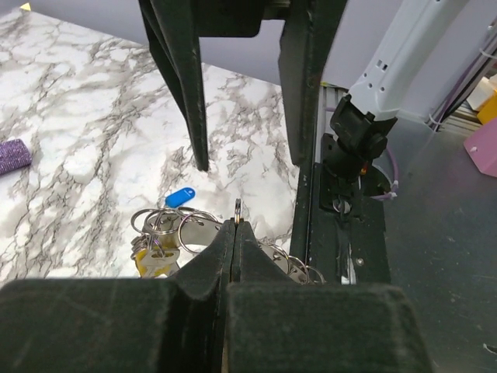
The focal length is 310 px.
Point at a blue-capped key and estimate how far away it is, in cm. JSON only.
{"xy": [180, 197], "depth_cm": 44.6}
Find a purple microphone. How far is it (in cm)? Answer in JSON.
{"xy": [14, 153], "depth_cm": 40.2}
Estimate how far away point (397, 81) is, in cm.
38.6
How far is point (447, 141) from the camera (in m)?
0.714
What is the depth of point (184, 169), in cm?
48.8
